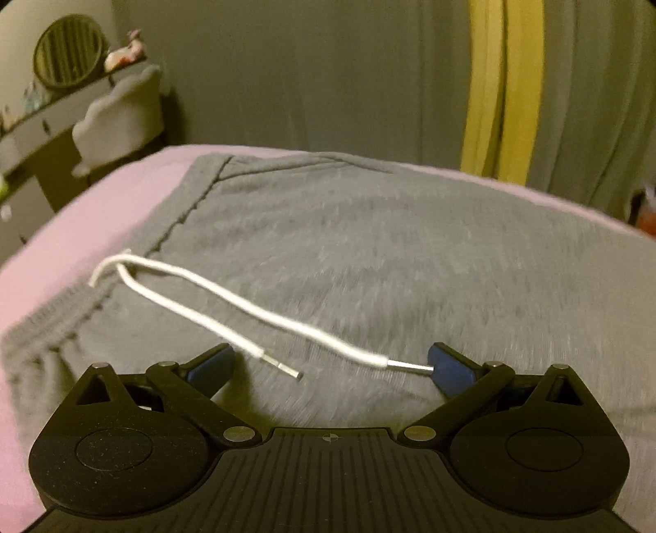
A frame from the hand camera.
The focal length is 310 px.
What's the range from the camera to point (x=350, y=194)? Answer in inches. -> 9.7 inches.
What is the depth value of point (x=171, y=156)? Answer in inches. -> 17.8 inches.
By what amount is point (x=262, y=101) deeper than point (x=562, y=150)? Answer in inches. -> 10.9 inches.
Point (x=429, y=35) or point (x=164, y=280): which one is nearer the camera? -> Point (x=164, y=280).
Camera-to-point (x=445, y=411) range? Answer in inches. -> 2.7 inches.
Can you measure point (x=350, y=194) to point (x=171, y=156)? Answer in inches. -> 15.0 inches.
